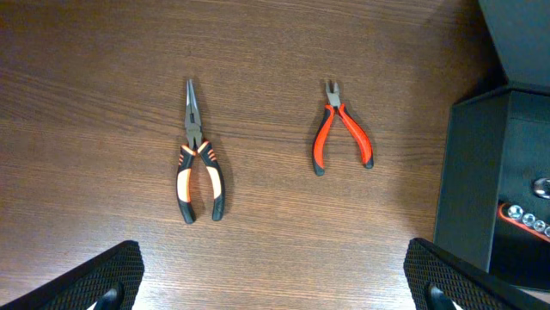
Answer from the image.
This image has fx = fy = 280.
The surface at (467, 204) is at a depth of 284 millimetres.
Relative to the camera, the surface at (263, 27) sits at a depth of 339 millimetres.
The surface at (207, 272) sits 326 millimetres from the camera.
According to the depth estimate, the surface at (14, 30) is 339 millimetres from the camera.
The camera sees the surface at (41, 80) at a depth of 336 millimetres.
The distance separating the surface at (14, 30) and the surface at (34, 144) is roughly 142 millimetres.
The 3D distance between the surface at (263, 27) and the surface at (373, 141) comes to 192 millimetres.
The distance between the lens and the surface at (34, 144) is 332 millimetres.
